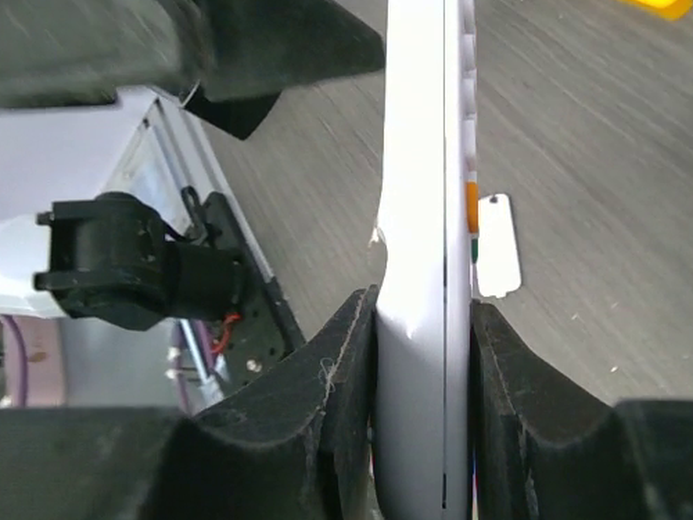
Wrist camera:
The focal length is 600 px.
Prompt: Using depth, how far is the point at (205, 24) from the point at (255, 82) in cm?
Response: 2.8cm

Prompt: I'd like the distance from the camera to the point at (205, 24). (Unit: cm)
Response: 22.5cm

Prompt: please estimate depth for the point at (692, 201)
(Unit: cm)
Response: 27.2cm

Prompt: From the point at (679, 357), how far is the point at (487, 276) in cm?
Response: 11.9cm

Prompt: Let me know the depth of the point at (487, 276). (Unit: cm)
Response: 35.1cm

